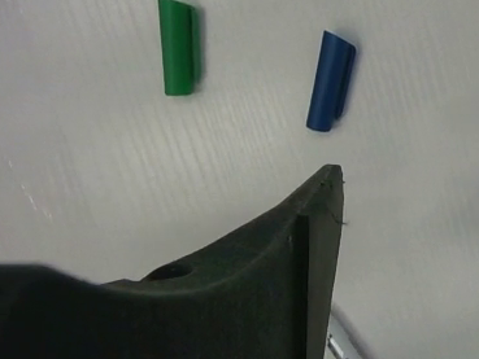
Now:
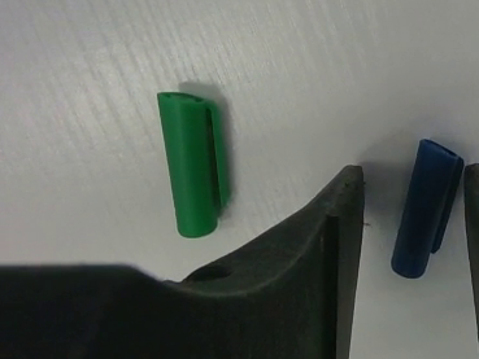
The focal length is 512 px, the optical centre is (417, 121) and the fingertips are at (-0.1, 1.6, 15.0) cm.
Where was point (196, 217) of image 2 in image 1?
[177, 85]
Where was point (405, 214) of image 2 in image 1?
[315, 84]
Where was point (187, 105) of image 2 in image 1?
[176, 7]
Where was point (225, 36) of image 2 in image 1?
out of view
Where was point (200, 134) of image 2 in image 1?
[183, 29]
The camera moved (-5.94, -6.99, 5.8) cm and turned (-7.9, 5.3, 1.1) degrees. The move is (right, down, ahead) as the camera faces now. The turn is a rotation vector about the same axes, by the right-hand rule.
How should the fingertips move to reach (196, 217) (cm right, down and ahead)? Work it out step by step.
Same point in image 1: (177, 85)
Lens distortion: small
Without the rotation = (177, 85) rotated by (7.9, -5.3, -1.1) degrees = (109, 15)
Disparity in y = 15 - 217 = -202 px
Pixels from centre = 15 - 121 = -106 px
Depth = (focal length * move down - pixels from centre * move ahead) / disparity = (512 * (-6.99) - (-106) * 5.8) / (-202) = (-3578.88 - (-614.8)) / (-202) = -2964.08 / (-202) = 14.7 cm
Right of the camera = (x - centre x) * depth / focal length = (196 - 417) * 14.7 / 512 = -6.3 cm
Down from the camera = (y - centre y) * depth / focal length = (217 - 121) * 14.7 / 512 = 2.8 cm
Offset = (right, down, depth) - fingertips = (-6.3, 2.8, 14.7) - (-0.1, 1.6, 15.0) = (-6.2, 1.2, -0.3) cm
Between the fingers? no
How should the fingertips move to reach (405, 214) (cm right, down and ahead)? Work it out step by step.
Same point in image 1: (315, 84)
Lens distortion: small
Without the rotation = (315, 84) rotated by (7.9, -5.3, -1.1) degrees = (261, 13)
Disparity in y = 13 - 214 = -201 px
Pixels from centre = 13 - 121 = -108 px
Depth = (focal length * move down - pixels from centre * move ahead) / disparity = (512 * (-6.99) - (-108) * 5.8) / (-201) = (-3578.88 - (-626.4)) / (-201) = -2952.48 / (-201) = 14.7 cm
Right of the camera = (x - centre x) * depth / focal length = (405 - 417) * 14.7 / 512 = -0.3 cm
Down from the camera = (y - centre y) * depth / focal length = (214 - 121) * 14.7 / 512 = 2.7 cm
Offset = (right, down, depth) - fingertips = (-0.3, 2.7, 14.7) - (-0.1, 1.6, 15.0) = (-0.2, 1.1, -0.3) cm
Between the fingers? yes
